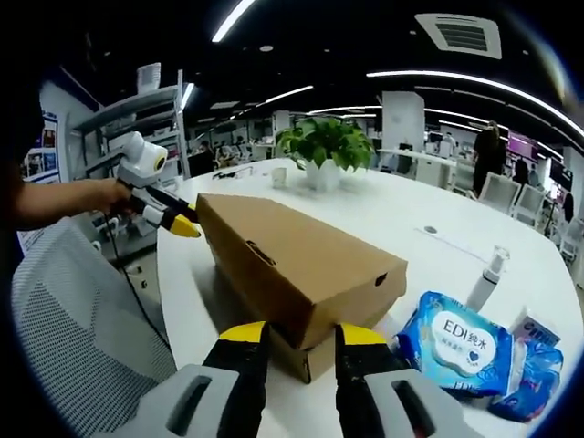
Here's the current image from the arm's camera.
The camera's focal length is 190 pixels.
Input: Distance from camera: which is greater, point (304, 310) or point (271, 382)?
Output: Point (271, 382)
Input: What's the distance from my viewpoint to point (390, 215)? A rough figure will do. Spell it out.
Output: Five hundred twenty millimetres
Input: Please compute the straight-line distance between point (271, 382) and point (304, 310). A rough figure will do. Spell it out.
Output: One hundred forty-four millimetres
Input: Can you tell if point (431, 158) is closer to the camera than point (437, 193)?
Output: No
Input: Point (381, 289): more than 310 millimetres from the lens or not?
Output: No
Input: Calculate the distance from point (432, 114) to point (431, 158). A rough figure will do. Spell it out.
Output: Three thousand nine hundred eighty-eight millimetres
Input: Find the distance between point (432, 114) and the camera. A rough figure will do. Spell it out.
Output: Four thousand three hundred eighty-eight millimetres
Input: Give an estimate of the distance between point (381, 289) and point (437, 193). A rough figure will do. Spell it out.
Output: Eight hundred fifty-one millimetres
